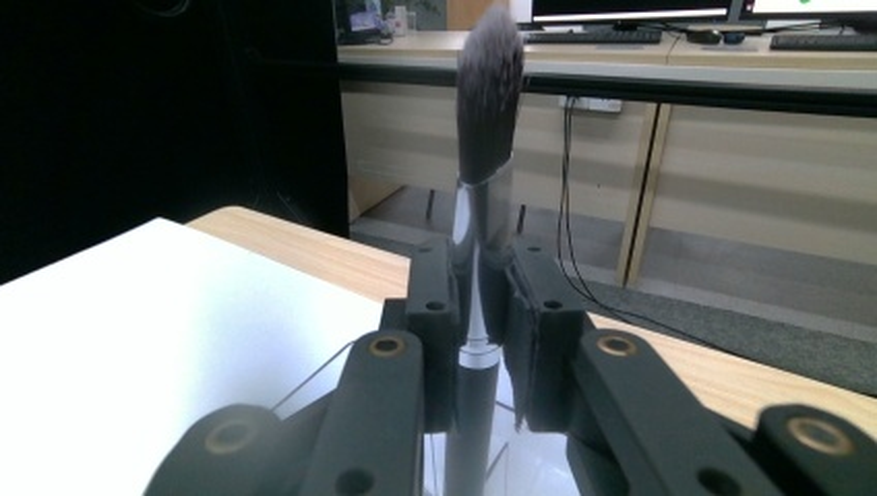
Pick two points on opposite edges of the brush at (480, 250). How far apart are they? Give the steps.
True size: about 1.1 cm
Edges: (453, 250), (505, 251)
Size in pixels = sqrt((505 - 453)^2 + (251 - 250)^2) = 52 px
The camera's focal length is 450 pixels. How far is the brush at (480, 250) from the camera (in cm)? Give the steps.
Distance from the camera = focal length * true size / size in pixels = 450 * 1.1 / 52 = 9.5 cm
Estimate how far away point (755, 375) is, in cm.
34.5
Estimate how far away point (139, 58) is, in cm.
124.4
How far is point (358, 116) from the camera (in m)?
1.659
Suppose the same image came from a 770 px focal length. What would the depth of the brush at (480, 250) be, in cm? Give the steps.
Distance from the camera = focal length * true size / size in pixels = 770 * 1.1 / 52 = 16.3 cm
